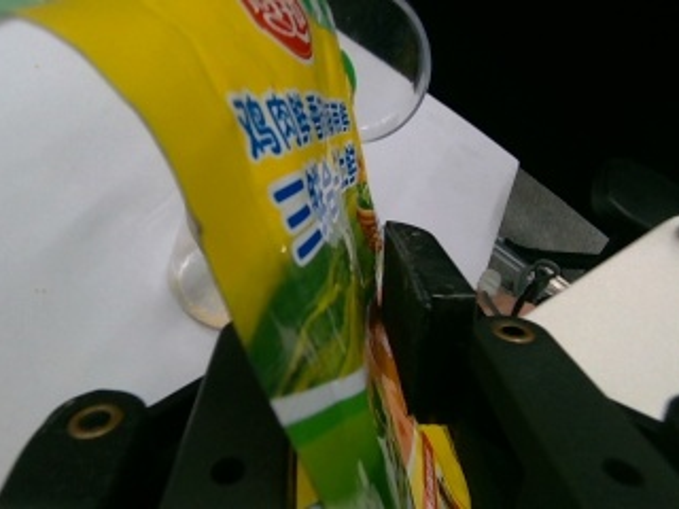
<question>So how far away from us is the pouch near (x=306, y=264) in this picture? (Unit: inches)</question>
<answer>2.4 in</answer>
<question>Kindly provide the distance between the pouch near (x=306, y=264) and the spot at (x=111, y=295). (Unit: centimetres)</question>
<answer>24.8 cm</answer>
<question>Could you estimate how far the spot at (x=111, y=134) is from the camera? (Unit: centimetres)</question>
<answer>31.7 cm</answer>
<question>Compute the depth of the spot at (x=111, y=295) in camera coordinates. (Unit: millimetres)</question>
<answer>268 mm</answer>
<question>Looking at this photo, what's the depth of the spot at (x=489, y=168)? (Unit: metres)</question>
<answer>0.489 m</answer>
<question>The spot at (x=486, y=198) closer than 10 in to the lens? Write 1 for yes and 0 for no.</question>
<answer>0</answer>
